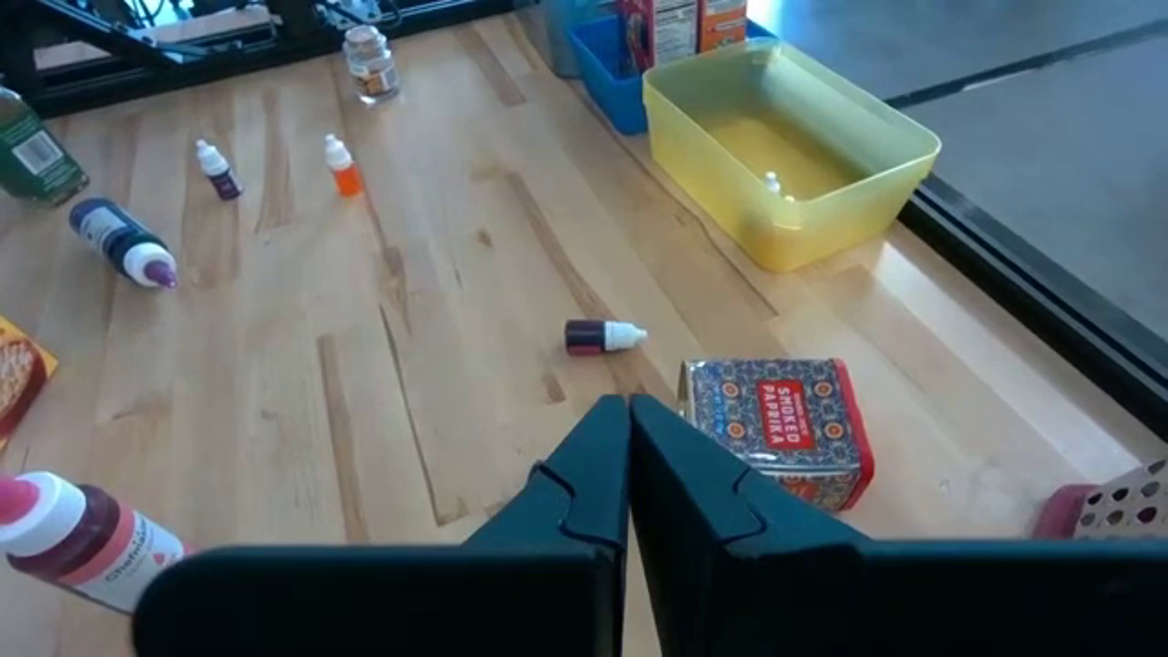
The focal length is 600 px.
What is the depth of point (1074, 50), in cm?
209.8
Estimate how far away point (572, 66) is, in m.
0.564
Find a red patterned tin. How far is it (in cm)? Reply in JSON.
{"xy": [776, 424], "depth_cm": 27.5}
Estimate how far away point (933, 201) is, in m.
0.414
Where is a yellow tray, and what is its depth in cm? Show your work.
Pixel: (802, 156)
Edges: (644, 76), (889, 225)
Span in the image = √((889 - 644)² + (225 - 76)²) = 287 px
Real span ≈ 20.9 cm
Distance from the camera = focal length · real span / span in the image = 600 · 20.9 / 287 = 43.7 cm
